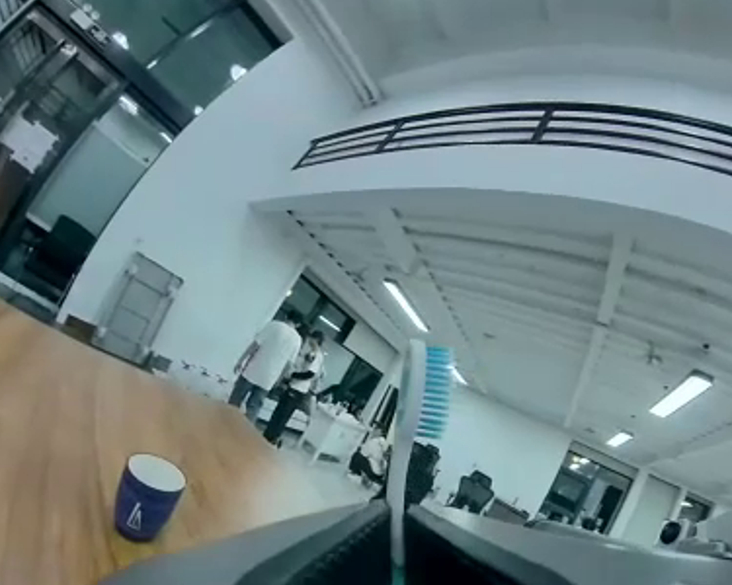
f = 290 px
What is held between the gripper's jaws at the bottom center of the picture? A toothbrush
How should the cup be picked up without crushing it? Grip it gently around its sides and keep it upright while lifting.
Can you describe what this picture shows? A tilted wide-angle view of a bright indoor workspace shows a gripper holding an upright brush near a wooden table with a dark blue cup, with people and chairs in the background.
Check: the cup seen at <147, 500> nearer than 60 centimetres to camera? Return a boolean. True
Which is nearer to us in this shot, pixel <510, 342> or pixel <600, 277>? Pixel <600, 277>.
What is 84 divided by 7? 84 divided by 7 is 12.
